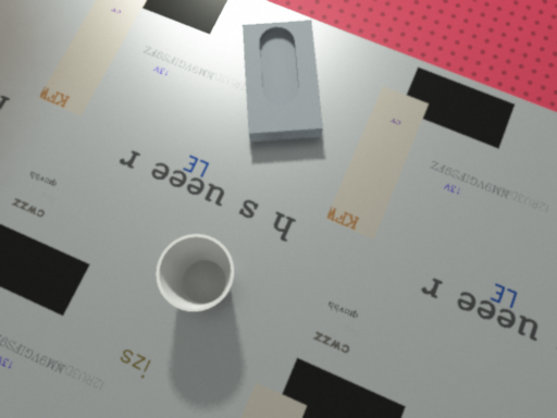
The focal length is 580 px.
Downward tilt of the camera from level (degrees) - 75 deg
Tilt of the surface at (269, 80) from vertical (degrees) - 90 deg
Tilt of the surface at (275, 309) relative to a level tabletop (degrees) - 0 deg
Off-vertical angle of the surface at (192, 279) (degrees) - 90 deg
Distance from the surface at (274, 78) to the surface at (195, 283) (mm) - 269 millimetres
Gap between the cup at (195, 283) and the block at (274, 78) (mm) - 146 millimetres
